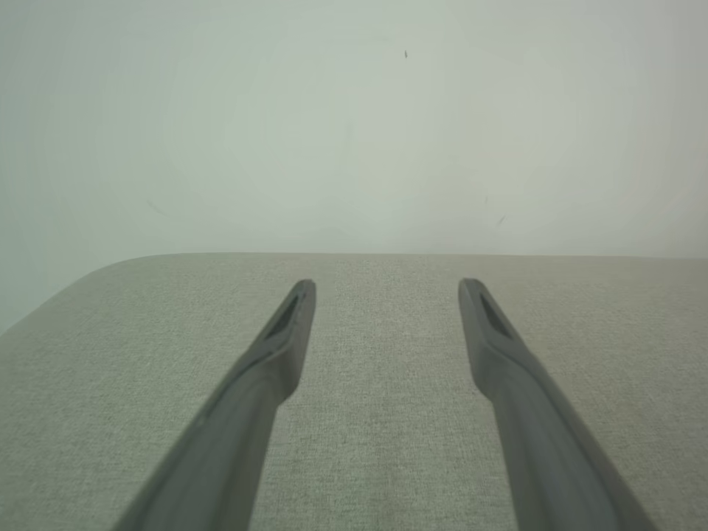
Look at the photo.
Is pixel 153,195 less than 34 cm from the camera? No
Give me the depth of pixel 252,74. 53 cm
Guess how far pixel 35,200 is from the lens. 61 cm
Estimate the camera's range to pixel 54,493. 20 cm
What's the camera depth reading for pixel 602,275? 41 cm
